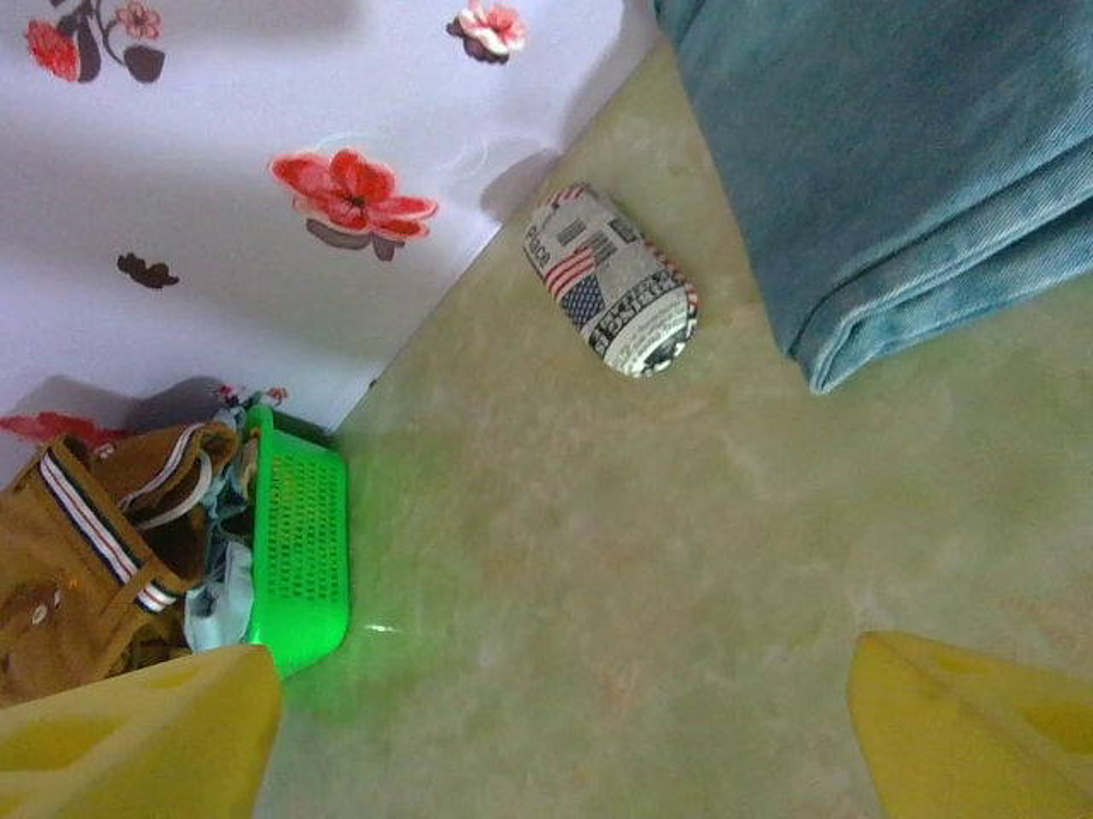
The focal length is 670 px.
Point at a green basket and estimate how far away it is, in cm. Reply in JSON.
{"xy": [299, 531], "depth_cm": 59.1}
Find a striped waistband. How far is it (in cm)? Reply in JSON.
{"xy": [94, 521], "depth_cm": 46.6}
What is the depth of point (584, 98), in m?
0.448
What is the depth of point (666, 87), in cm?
40.5
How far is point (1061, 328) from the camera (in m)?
0.221
